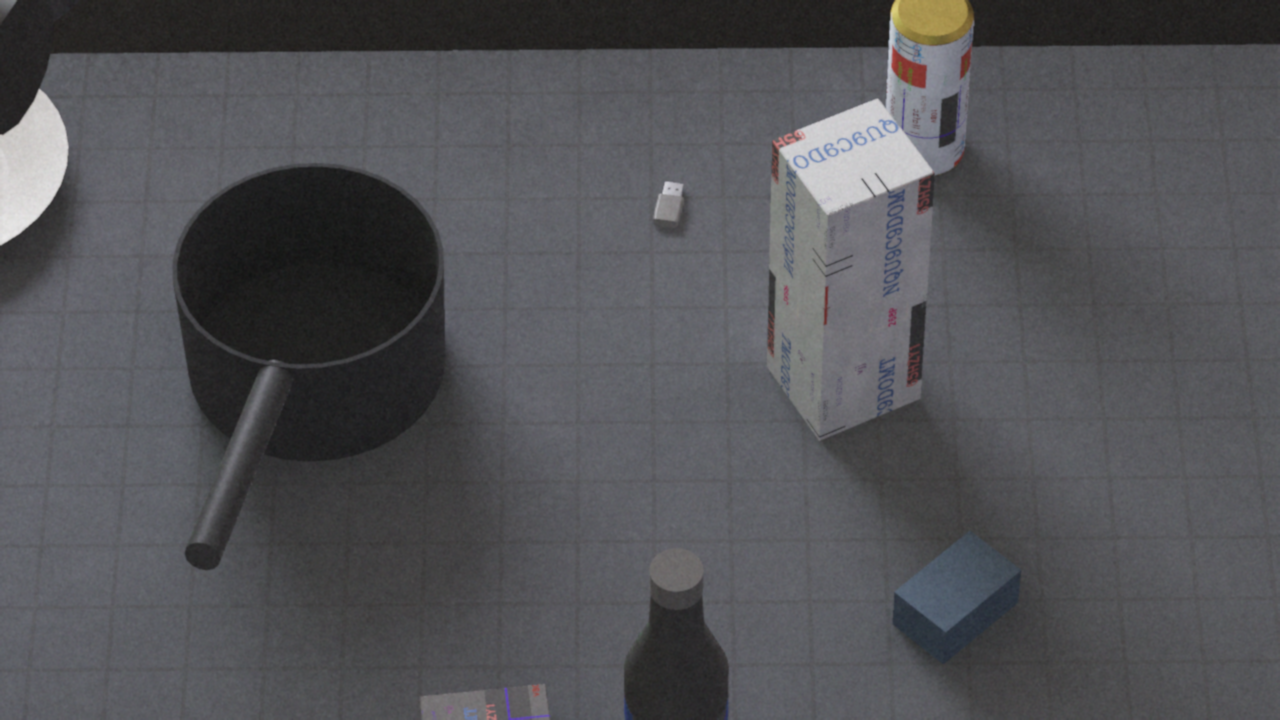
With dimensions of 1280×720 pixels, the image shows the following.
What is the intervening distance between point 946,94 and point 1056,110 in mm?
129

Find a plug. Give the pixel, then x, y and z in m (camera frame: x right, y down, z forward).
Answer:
(669, 206), at (0.019, -0.101, 3.081)

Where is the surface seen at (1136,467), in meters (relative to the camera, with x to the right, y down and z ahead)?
(0.312, 0.067, 2.949)

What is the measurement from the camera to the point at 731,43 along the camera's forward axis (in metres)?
3.55

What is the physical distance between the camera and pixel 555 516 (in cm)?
292.6

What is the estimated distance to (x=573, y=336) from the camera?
302.0cm

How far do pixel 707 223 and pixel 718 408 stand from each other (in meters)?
0.16

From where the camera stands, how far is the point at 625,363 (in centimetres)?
300.5

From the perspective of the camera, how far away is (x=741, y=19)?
352.7 centimetres

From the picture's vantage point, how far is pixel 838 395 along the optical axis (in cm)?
293.7

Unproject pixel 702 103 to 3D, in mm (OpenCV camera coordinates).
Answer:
(42, -172, 3150)

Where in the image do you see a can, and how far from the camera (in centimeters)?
(931, 76), 302.7 centimeters

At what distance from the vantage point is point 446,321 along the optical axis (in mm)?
3028

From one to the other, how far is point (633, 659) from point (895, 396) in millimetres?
374

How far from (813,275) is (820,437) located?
0.14 metres

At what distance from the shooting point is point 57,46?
11.632ft

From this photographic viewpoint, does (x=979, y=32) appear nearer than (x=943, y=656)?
No

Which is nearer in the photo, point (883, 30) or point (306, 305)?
point (306, 305)
